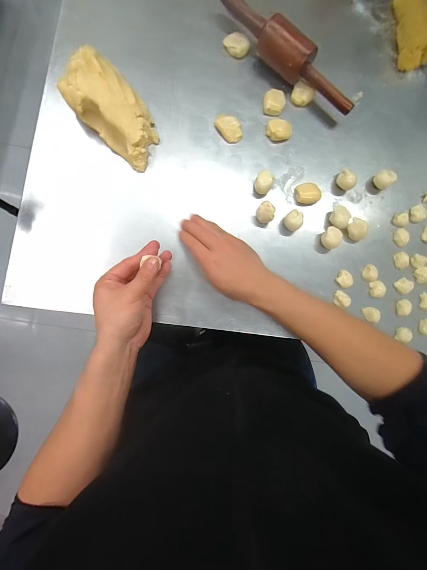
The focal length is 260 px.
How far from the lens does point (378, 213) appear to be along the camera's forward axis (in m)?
0.490

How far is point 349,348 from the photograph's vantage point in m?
0.355

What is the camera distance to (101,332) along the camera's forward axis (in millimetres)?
330

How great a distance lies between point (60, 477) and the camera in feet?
1.045

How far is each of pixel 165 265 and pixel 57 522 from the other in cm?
29.5

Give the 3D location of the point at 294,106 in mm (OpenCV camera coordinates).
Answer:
(150, -331, 492)

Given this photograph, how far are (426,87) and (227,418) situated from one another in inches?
28.75

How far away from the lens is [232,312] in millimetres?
445

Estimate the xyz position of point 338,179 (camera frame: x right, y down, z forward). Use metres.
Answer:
(0.227, -0.191, 0.480)

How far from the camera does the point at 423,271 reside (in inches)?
19.13

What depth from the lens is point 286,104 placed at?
49.0 cm

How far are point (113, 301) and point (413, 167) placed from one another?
59.5cm

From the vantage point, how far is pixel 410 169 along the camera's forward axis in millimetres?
508

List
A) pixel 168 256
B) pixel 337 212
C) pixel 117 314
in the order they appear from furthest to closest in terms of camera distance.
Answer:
pixel 337 212, pixel 168 256, pixel 117 314

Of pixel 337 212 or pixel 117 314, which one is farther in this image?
pixel 337 212

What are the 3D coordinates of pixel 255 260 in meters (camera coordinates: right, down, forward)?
(0.063, -0.037, 0.397)

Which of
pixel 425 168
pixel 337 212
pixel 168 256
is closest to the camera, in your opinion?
pixel 168 256

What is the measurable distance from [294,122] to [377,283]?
33.2cm

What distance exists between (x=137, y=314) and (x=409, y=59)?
2.254ft

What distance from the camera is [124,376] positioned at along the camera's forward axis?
1.139 ft

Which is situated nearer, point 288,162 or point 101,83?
point 101,83

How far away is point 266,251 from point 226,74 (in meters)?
0.340
